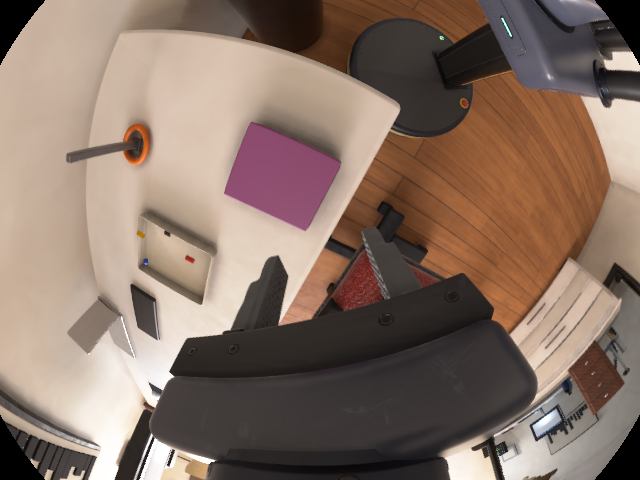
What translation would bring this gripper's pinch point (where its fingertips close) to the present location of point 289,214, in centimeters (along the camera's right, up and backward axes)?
(-5.2, 5.2, -19.8)

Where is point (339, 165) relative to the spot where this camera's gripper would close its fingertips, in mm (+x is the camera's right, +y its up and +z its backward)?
(27, 123, -162)

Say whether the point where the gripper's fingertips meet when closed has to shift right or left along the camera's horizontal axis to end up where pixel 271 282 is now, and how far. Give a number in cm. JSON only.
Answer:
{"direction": "left", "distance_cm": 3.1}

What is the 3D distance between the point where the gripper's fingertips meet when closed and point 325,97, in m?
0.289

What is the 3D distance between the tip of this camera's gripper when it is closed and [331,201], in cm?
24.5

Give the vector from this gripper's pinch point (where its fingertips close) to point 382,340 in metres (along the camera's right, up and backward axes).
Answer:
(0.014, -0.016, 0.104)

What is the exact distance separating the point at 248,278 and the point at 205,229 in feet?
0.471

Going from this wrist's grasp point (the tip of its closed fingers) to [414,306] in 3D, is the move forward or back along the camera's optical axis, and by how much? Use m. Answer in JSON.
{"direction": "back", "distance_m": 0.098}

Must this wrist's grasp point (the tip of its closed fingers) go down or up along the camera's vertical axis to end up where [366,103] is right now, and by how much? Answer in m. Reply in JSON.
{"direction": "up", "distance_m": 0.236}

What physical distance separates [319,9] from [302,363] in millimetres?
1093

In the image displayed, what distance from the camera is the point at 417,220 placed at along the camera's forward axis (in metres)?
1.206

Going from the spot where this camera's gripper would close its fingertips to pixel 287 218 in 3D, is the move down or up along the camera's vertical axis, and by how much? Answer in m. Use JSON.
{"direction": "up", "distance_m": 0.045}

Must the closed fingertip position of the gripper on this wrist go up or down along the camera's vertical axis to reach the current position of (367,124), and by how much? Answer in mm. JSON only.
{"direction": "up", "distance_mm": 203}

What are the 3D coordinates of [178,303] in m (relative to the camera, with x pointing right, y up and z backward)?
(-0.406, -0.182, -0.523)

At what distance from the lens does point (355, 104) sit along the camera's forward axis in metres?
0.312

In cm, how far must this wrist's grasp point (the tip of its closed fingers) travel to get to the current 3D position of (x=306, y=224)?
20.9

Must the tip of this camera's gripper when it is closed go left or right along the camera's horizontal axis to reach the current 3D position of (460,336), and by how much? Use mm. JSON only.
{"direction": "right", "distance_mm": 32}

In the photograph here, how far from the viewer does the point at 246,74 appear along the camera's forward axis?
11.43 inches

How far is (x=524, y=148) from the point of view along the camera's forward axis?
0.935m

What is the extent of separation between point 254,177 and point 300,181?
74 mm
